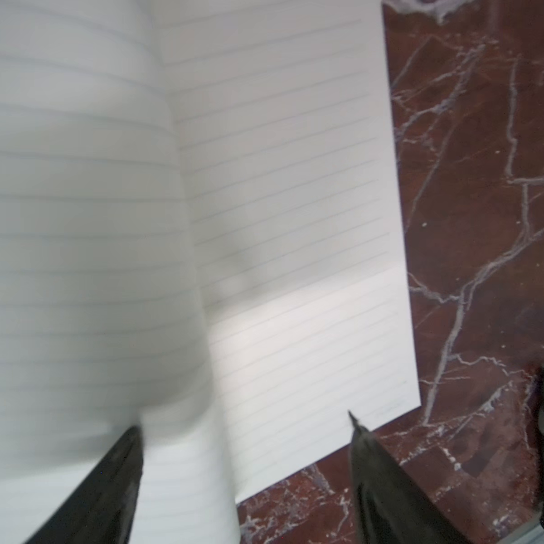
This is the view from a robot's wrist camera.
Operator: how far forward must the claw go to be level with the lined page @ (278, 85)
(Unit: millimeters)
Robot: Counting only the direction the gripper points, the lined page @ (278, 85) is ahead of the jaw tips by 67 millimeters.
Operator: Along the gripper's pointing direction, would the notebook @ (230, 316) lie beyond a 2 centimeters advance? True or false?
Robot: True.
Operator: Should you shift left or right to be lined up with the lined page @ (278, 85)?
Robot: The lateral correction needed for the lined page @ (278, 85) is to the right.
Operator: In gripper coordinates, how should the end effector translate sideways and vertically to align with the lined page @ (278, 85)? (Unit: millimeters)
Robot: To line the gripper up with the lined page @ (278, 85) in its own frame, it should move 11 millimeters right and 94 millimeters up.
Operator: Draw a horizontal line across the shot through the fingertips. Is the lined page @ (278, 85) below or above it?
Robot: The lined page @ (278, 85) appears above the fingertips in the shot.
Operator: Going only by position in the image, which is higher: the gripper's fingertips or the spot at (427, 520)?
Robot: In the image, the gripper's fingertips appear higher than the spot at (427, 520).
